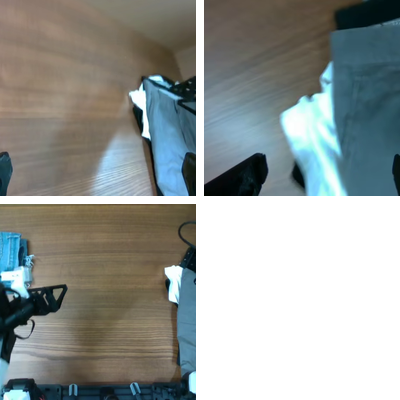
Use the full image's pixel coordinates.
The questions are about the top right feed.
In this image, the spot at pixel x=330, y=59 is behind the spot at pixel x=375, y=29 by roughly 37 millimetres.
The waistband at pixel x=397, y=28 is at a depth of 160 millimetres.
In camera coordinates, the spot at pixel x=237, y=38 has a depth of 245 millimetres.
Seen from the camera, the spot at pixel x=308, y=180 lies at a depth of 199 millimetres.
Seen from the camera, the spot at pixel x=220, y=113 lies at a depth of 255 millimetres.
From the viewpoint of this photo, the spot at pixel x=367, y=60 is 172 millimetres away.
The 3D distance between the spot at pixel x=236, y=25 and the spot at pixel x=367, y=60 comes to 176 millimetres.
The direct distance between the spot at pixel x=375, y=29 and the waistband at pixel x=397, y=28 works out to 20 millimetres.
